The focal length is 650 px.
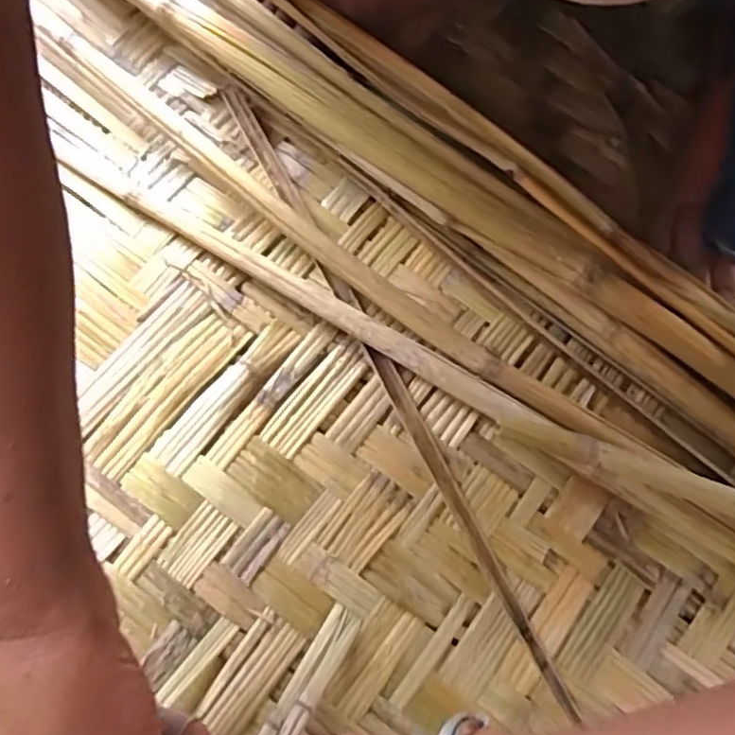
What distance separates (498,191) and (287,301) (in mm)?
141

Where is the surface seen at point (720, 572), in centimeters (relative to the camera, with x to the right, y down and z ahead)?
(19.0, 11.1, 34.9)

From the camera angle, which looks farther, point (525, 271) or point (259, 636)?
point (525, 271)

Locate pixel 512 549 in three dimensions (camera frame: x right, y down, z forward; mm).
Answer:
(78, 98, 351)

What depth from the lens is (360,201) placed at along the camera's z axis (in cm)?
41.7

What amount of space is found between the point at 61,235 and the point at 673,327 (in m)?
0.30

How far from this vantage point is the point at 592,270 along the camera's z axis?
352 mm

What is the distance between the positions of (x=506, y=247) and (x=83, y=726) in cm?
29.9

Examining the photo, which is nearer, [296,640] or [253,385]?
[296,640]

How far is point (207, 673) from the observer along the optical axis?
1.080ft

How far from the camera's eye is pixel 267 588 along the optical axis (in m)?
0.34

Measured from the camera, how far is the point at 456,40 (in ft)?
1.52

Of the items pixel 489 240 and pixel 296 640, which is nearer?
pixel 296 640

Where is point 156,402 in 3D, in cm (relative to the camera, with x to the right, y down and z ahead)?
(-12.0, 2.0, 36.8)

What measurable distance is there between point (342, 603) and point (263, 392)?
124 millimetres

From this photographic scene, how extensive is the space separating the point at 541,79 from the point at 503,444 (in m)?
0.26

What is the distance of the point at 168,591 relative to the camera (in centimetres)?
34.1

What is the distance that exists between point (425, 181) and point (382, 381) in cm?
11.9

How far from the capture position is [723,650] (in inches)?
13.47

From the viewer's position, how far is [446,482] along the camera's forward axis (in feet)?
1.18

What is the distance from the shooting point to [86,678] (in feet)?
0.73
